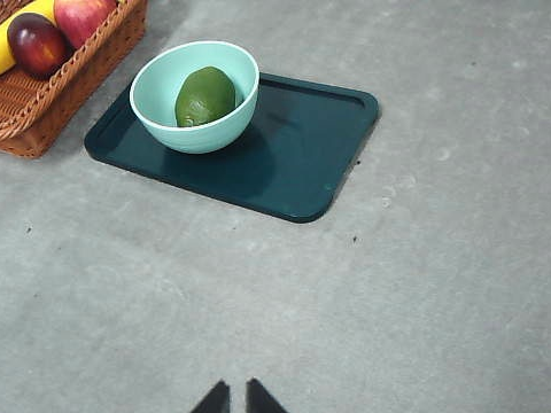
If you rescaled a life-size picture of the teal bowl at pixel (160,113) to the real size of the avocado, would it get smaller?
Yes
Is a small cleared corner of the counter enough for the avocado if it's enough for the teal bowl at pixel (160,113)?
Yes
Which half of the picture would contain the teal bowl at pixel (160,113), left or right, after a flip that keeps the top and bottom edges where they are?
Right
